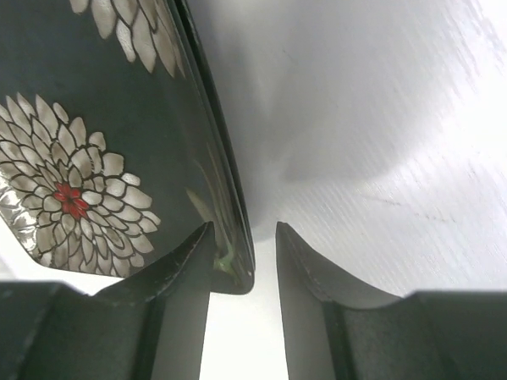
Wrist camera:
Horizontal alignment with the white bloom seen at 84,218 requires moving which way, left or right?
Left.

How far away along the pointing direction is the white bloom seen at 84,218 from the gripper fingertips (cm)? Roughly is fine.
Around 5 cm.

